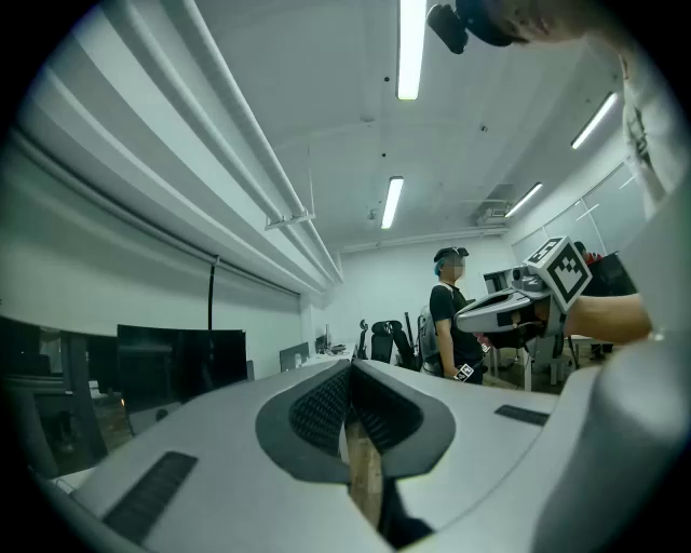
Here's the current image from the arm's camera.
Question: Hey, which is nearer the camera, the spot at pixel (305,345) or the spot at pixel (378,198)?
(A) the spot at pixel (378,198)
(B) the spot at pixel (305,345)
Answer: (B)

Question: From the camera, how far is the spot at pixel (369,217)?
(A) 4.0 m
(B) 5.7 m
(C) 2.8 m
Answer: (C)

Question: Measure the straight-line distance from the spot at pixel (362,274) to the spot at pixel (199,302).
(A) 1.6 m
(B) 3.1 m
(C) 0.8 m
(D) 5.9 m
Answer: (B)

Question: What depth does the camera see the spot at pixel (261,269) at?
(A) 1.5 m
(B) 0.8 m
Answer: (A)

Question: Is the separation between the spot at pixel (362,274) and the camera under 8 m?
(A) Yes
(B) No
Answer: (A)

